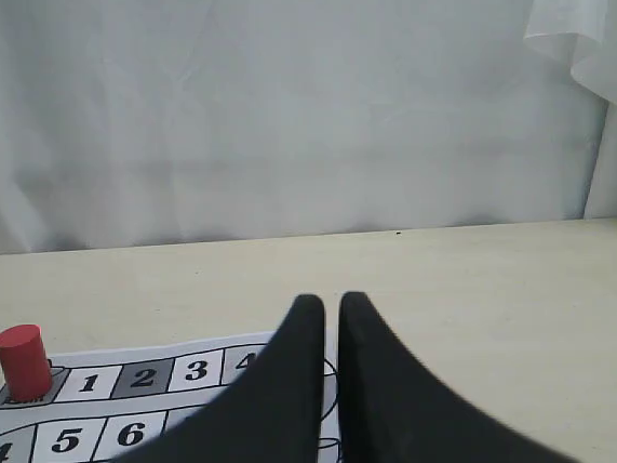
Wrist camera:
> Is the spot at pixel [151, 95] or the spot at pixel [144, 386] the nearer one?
the spot at pixel [144, 386]
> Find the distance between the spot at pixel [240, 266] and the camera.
665 mm
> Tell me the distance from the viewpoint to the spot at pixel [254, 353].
499 mm
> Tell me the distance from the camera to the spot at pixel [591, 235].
696 mm
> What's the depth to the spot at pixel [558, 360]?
470 mm
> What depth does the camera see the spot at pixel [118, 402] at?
451 mm
